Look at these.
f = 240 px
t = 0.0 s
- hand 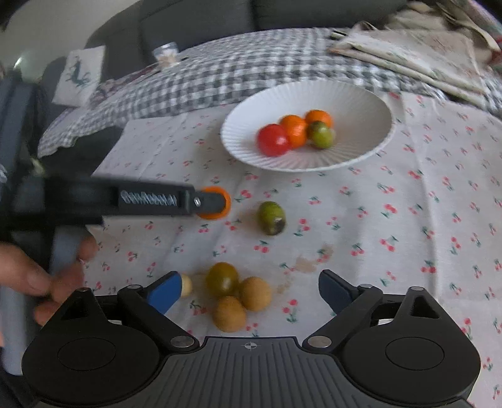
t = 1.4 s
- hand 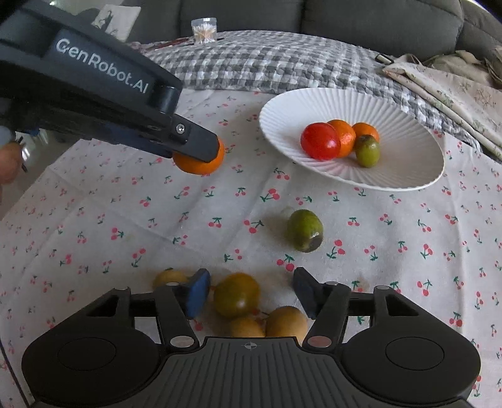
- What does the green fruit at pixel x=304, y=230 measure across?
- 1 inch.
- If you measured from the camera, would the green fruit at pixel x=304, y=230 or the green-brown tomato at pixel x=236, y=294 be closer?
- The green-brown tomato.
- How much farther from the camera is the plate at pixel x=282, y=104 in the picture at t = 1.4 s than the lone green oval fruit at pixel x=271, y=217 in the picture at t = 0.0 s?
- 2 inches.
